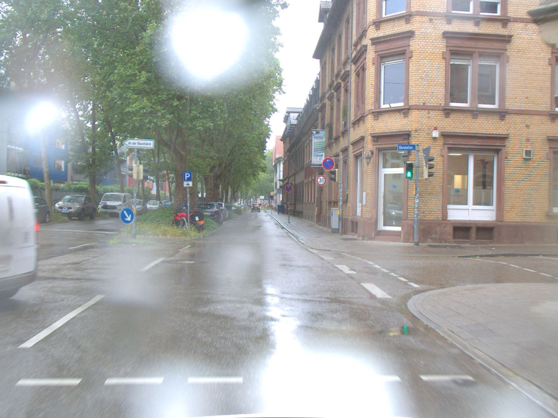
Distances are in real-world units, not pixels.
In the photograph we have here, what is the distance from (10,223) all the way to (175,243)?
1936 centimetres

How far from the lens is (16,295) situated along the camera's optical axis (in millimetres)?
7742

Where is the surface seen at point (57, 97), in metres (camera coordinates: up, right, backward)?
(7.24, -15.13, -38.28)

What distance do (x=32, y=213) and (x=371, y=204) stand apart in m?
16.0

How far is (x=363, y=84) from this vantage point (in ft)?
79.0

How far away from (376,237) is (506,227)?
4840 mm

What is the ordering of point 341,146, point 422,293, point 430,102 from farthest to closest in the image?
point 341,146 → point 430,102 → point 422,293

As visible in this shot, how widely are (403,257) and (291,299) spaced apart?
7.95 m

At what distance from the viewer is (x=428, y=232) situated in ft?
68.8

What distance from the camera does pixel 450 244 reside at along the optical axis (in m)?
20.7

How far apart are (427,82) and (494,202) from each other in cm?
496

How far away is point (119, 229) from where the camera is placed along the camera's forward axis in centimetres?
2145

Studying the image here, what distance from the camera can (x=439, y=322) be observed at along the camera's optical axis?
24.1ft

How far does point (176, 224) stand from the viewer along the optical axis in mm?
28854

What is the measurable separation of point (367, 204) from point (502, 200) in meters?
5.02

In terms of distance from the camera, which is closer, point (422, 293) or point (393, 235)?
point (422, 293)

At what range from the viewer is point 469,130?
21.2m

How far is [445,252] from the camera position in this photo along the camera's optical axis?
1892 cm

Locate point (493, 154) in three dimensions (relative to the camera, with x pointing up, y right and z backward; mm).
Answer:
(1988, 8186, -21498)

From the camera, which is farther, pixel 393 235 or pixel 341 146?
pixel 341 146

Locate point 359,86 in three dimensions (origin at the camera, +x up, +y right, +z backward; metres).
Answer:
(5.23, 3.58, -25.20)

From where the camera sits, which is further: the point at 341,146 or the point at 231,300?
the point at 341,146

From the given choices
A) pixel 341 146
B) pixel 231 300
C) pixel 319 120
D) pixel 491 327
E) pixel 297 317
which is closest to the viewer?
pixel 491 327
